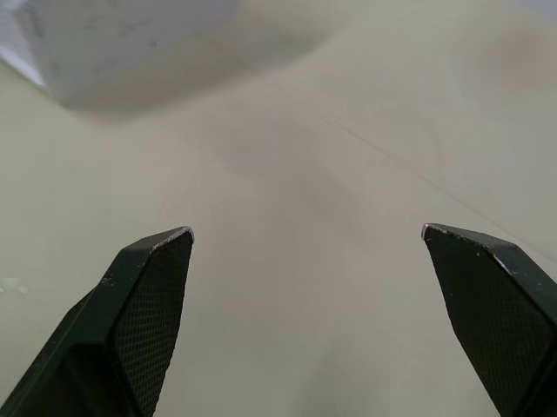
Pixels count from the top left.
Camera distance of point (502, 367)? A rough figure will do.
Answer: 3 inches
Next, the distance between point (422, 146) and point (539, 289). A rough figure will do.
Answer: 9 inches
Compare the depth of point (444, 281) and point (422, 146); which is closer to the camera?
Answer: Point (444, 281)
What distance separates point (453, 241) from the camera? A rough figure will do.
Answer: 3 inches
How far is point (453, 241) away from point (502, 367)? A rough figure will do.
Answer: 1 inch
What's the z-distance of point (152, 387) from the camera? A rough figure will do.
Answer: 3 inches
